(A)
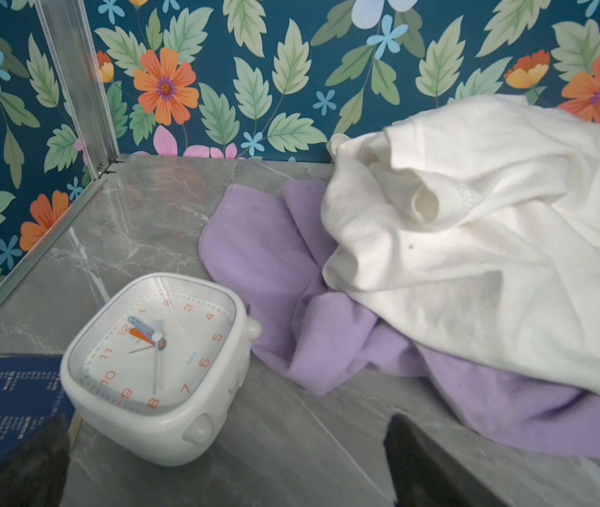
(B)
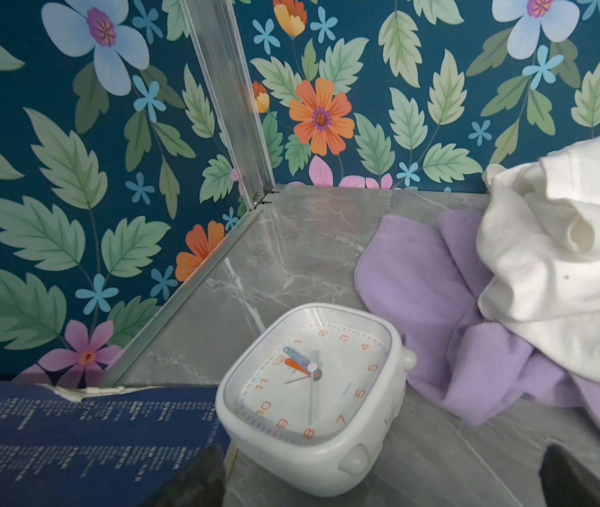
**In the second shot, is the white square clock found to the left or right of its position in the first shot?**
right

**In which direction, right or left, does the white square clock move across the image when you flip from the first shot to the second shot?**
right

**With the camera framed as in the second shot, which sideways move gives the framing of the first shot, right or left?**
right

